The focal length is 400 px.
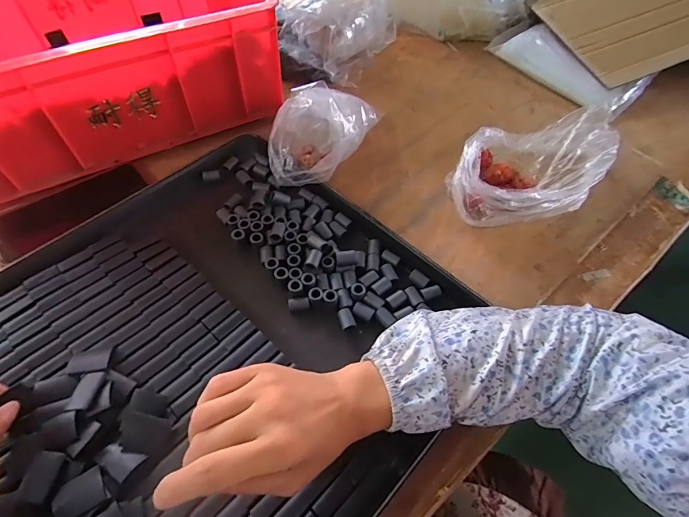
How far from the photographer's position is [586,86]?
0.65 meters

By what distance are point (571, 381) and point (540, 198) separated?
0.24m

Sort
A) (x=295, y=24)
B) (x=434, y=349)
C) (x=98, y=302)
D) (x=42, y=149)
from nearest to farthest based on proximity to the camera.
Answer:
(x=434, y=349)
(x=98, y=302)
(x=42, y=149)
(x=295, y=24)

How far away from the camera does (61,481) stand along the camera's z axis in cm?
28.7

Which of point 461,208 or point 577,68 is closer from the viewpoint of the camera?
point 461,208

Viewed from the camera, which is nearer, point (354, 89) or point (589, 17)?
point (354, 89)

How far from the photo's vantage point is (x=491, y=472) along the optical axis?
485mm

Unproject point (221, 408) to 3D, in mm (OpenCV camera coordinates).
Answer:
(-76, 93, 249)

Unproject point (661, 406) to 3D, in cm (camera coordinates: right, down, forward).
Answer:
(20.4, 9.5, 25.9)

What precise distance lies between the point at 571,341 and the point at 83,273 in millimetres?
447

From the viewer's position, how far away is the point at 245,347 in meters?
0.36

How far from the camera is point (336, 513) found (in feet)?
0.96

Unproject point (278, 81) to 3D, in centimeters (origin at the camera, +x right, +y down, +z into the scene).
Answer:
(-8.6, -23.1, 52.4)

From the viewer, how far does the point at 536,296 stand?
428 mm

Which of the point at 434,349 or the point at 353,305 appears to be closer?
the point at 434,349

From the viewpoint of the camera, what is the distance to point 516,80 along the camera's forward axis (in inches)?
26.25

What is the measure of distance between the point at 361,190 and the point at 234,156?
0.540ft

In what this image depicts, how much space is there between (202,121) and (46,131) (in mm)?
165

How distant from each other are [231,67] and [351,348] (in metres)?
0.36

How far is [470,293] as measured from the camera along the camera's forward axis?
0.40m

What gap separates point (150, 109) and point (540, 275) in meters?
0.48

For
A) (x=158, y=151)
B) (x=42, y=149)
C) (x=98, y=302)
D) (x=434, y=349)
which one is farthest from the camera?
(x=158, y=151)

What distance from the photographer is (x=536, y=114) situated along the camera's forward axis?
612mm
